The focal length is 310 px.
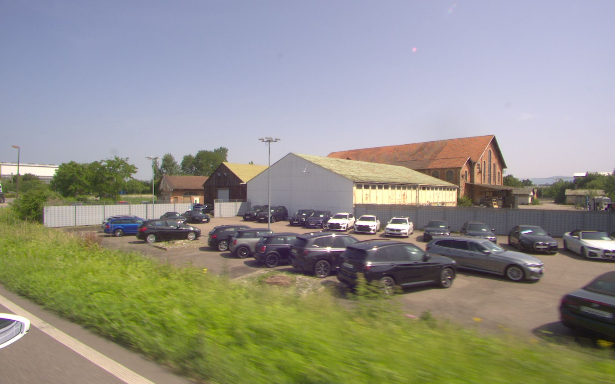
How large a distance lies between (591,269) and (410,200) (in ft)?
91.4

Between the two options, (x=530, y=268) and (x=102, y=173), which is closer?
(x=530, y=268)

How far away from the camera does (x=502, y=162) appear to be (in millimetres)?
69459

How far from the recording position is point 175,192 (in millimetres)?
62746

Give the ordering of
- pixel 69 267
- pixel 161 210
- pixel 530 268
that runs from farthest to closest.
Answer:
pixel 161 210 > pixel 530 268 > pixel 69 267

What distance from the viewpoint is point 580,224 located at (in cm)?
2436

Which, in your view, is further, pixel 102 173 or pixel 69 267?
pixel 102 173

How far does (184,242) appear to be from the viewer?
2045cm

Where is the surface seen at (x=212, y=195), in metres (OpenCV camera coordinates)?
(-17.03, -0.41, 56.24)

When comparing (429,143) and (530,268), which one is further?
(429,143)

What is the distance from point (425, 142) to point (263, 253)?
68.4 m

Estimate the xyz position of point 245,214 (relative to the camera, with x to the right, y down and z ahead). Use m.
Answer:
(-7.60, 1.91, 38.25)

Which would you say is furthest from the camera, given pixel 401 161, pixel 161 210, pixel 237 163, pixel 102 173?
pixel 401 161

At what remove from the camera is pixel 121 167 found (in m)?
61.3

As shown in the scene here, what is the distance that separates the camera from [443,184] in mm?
50378

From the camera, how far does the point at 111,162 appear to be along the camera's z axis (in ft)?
203

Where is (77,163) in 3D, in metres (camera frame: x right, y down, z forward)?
(-39.96, -5.82, 54.50)

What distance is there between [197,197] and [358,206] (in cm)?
4331

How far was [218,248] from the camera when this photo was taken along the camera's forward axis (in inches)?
730

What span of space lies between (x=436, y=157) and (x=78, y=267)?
221 ft

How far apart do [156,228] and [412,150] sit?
6355cm

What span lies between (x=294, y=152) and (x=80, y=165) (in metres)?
40.7

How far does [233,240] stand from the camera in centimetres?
1684
